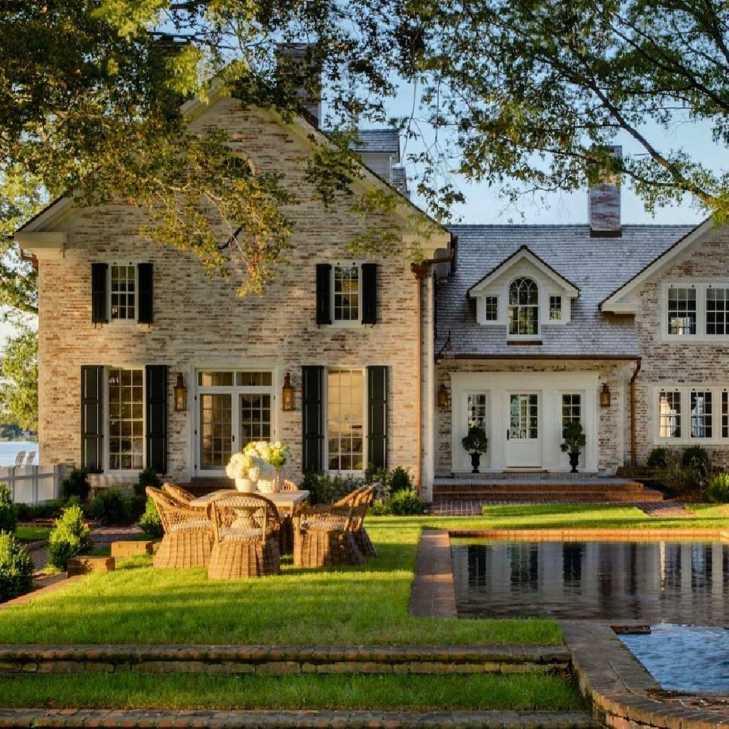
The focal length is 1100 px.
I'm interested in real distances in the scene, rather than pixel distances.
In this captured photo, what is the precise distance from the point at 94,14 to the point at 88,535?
6.74 metres

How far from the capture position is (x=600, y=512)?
2085 centimetres

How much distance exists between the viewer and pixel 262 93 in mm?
15053

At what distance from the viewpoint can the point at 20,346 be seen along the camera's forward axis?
35.6 meters

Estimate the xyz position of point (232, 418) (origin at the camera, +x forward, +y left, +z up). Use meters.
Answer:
(23.41, 2.82, -1.16)

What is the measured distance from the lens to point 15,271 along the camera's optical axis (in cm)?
3340

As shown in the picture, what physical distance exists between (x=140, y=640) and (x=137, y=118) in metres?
8.74

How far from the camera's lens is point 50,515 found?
2114 centimetres

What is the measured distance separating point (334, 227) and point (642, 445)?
9.96 m

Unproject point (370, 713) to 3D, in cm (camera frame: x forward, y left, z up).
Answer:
(731, -4, -233)

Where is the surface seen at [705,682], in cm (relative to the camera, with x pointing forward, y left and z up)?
(828, -258, -240)

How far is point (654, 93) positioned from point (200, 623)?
39.9 ft

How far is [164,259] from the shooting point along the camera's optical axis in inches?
908

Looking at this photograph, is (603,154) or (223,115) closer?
(603,154)

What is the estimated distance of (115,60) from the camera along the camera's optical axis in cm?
1390

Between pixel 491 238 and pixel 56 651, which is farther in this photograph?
pixel 491 238

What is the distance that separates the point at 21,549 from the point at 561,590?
6.12 m

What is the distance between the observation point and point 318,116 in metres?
26.4

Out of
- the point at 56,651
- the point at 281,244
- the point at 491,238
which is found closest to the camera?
the point at 56,651

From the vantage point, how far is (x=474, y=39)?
14944mm

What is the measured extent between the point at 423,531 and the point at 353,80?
23.8ft

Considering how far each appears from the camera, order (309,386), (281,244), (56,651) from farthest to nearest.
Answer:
(309,386), (281,244), (56,651)
